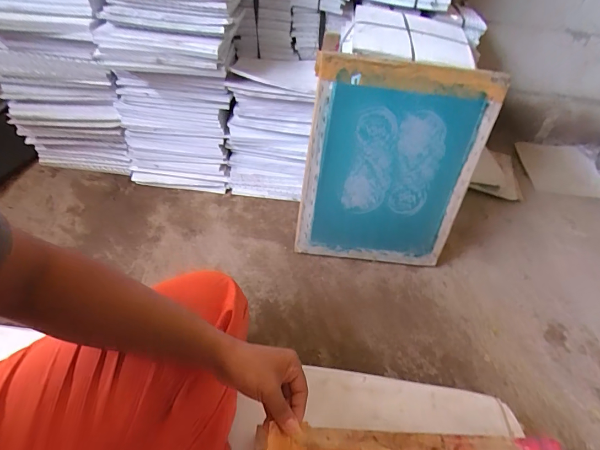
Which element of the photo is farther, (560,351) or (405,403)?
(560,351)

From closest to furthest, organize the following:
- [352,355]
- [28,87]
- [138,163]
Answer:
1. [352,355]
2. [28,87]
3. [138,163]

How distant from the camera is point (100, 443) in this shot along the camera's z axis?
0.412m

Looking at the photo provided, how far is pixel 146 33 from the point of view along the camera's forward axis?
714mm

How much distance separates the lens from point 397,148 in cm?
73.4

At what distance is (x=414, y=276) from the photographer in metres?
0.884

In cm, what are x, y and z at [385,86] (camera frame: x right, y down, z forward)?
(16.1, -26.2, 66.2)

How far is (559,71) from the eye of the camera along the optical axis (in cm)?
111.0

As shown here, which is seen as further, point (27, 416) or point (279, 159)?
point (279, 159)

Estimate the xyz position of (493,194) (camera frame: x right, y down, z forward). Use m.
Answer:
(0.597, -0.093, 1.084)

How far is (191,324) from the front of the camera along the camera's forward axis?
16.07 inches

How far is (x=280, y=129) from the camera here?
913 mm

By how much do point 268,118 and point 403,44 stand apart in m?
0.352

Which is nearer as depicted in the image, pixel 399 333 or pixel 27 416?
pixel 27 416

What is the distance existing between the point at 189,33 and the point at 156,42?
0.232 feet

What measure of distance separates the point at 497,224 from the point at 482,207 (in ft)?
0.210

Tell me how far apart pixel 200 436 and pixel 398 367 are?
0.420 metres

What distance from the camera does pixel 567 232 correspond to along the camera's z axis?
1.037 metres

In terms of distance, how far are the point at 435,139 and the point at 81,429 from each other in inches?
29.19

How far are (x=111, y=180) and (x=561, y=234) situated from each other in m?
1.302

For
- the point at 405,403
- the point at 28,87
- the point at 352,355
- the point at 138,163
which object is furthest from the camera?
the point at 138,163

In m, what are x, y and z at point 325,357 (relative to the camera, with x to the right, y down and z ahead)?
(0.053, 0.272, 0.721)

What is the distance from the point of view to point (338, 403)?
58.4cm
